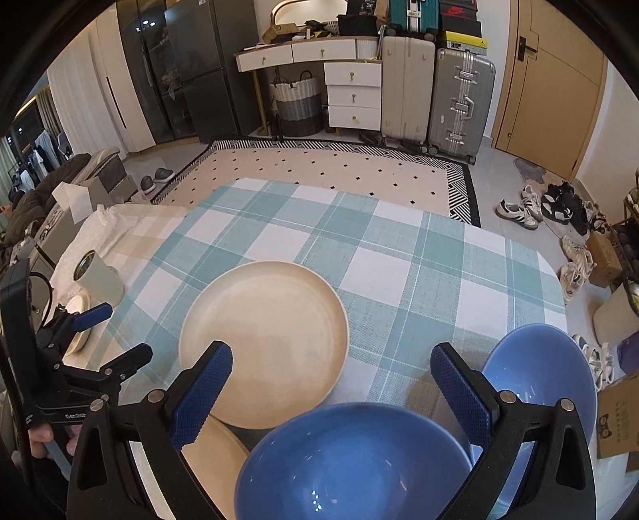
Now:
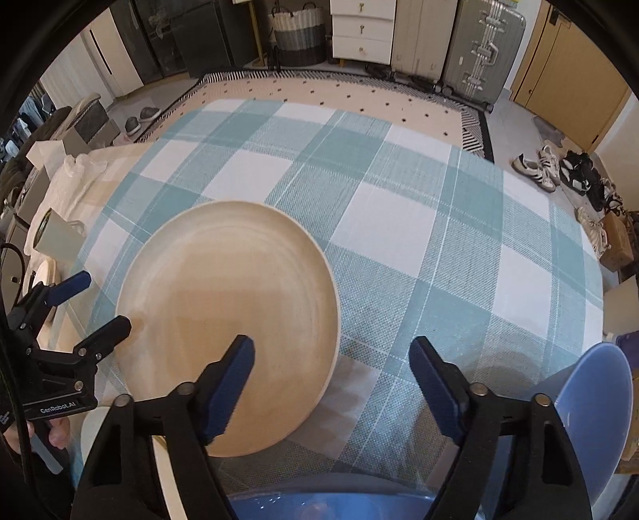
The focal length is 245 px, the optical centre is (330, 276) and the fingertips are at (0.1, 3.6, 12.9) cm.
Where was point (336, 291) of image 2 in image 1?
[346, 319]
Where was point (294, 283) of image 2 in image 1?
[318, 314]
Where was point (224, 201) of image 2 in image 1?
[264, 261]
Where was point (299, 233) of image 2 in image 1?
[320, 281]
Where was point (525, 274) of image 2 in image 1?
[482, 297]
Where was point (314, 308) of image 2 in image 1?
[331, 328]
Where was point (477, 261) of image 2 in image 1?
[442, 292]
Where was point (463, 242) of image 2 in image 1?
[431, 281]
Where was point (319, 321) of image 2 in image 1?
[334, 336]
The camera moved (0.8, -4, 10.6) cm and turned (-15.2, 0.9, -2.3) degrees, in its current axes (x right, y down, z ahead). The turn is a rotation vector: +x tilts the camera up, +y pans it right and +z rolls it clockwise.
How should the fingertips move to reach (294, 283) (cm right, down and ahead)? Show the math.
In image 1: (318, 314)
Lens distortion: small
With the camera's turn undone = (318, 314) rotated by (15.2, -0.9, 2.3) degrees = (314, 248)
Shift in y = 248 − 283 = -35 px
Pixels from centre = 248 − 276 = -28 px
Depth = (focal length × move down − pixels from centre × move ahead) / shift = (245 × (-4) − (-28) × 10.6) / (-35) = (-980 − (-296.8)) / (-35) = -683.2 / (-35) = 19.5 cm
Right of the camera = (x − centre x) × depth / focal length = (294 − 330) × 19.5 / 245 = -2.9 cm
Down from the camera = (y − centre y) × depth / focal length = (283 − 276) × 19.5 / 245 = 0.6 cm
Offset = (right, down, depth) − fingertips = (-2.9, 0.6, 19.5) − (0.1, 3.6, 12.9) = (-3.0, -3.0, 6.6) cm
Would the fingertips close on that exact spot? no
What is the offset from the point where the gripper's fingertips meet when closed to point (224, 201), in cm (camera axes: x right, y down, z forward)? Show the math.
In image 1: (264, 261)
Lens distortion: too large to triangulate
Depth by eye ≈ 20.1 cm
Right of the camera ≈ -9.7 cm
Down from the camera ≈ -6.8 cm
Offset = (right, down, depth) − fingertips = (-9.7, -6.8, 20.1) − (0.1, 3.6, 12.9) = (-9.8, -10.4, 7.2) cm
Would the fingertips close on that exact spot? no
